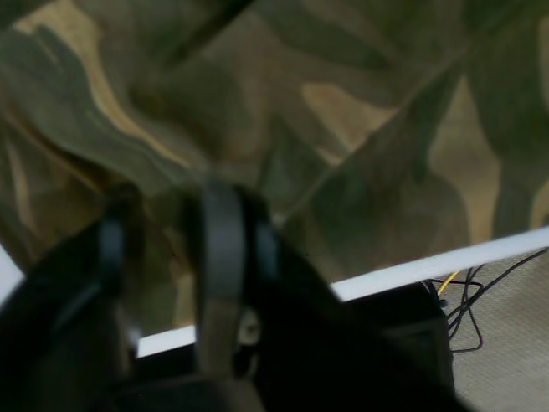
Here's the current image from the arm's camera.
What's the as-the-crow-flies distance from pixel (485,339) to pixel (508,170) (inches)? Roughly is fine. about 45 inches
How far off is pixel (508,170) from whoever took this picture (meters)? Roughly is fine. about 0.14 meters
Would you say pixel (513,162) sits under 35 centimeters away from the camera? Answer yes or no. yes
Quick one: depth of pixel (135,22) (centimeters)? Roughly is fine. about 11 centimeters
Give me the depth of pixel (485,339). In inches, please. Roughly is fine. about 45 inches
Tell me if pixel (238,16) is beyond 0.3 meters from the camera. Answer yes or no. no
